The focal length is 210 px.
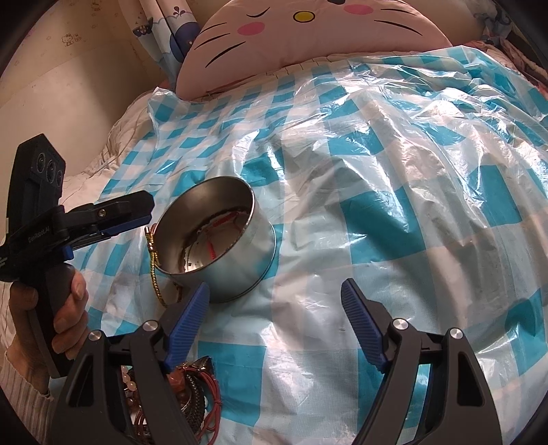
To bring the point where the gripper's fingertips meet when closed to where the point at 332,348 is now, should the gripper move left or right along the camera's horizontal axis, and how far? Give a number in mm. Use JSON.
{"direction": "right", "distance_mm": 33}

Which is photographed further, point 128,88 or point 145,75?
point 145,75

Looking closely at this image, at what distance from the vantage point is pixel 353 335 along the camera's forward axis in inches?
4.32

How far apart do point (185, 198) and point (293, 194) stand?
104mm

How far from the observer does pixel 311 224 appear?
17.0 centimetres

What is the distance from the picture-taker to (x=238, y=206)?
0.19 metres

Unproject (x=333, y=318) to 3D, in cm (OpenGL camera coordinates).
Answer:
(3.7, -5.6, -12.0)

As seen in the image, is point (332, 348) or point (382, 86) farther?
point (382, 86)

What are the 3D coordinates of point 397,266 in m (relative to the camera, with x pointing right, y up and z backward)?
(0.081, -0.025, -0.122)

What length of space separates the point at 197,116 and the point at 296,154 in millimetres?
541

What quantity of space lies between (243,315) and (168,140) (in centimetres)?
57.7

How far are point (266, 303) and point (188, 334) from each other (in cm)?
7.3

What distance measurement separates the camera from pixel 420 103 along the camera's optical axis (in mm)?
230

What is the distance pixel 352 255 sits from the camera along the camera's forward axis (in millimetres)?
140

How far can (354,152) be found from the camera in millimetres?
188

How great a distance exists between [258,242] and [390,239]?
0.09 metres

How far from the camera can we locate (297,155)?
22.4 centimetres

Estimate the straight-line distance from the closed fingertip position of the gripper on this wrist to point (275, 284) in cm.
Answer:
2.4

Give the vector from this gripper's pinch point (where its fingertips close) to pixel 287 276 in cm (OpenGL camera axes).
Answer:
(0.8, 0.2, -2.3)

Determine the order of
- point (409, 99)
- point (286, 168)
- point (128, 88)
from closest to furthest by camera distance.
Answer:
point (286, 168) < point (409, 99) < point (128, 88)

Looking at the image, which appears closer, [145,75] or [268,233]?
[268,233]

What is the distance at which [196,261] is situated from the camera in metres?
0.18

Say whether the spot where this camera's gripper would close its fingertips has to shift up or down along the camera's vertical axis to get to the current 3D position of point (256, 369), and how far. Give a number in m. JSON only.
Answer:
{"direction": "down", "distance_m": 0.050}

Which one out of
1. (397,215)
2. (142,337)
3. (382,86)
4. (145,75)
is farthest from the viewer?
(145,75)

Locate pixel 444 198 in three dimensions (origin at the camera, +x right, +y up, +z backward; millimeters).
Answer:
(122, 23, -115)

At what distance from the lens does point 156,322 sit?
0.233ft

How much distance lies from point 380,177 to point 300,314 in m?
0.12
